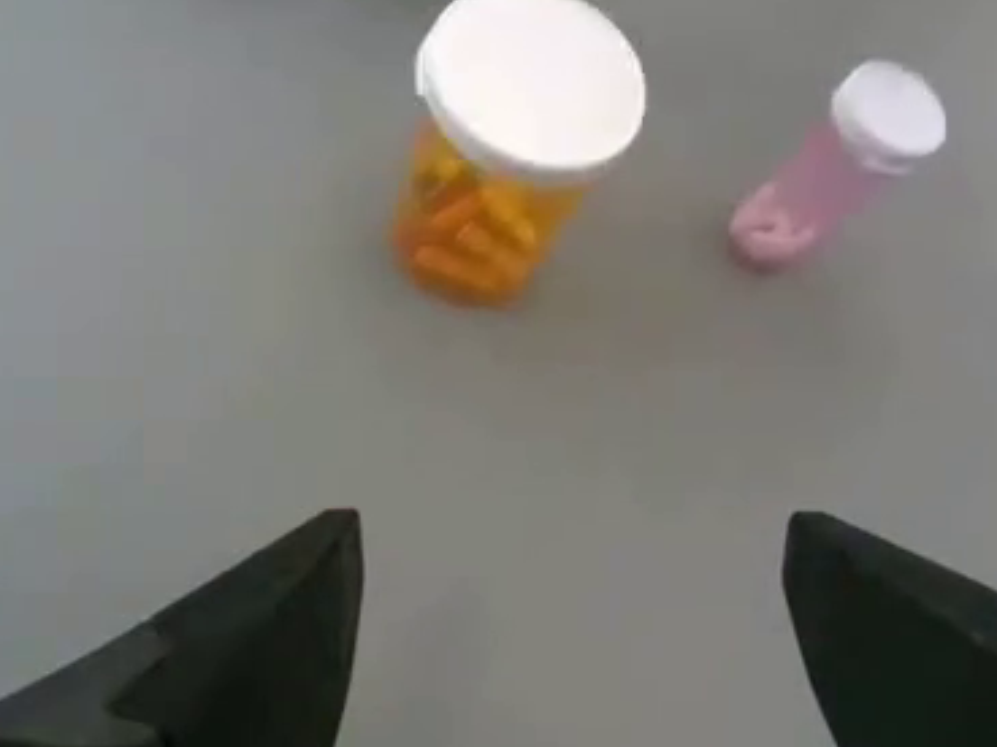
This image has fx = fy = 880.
You point straight at the orange bottle at column 494, row 207 after moving 0.4 inches to the left and 1.2 inches up.
In the pointing direction, the distance still to close between the jaws and the orange bottle at column 494, row 207 is 3.4 inches.
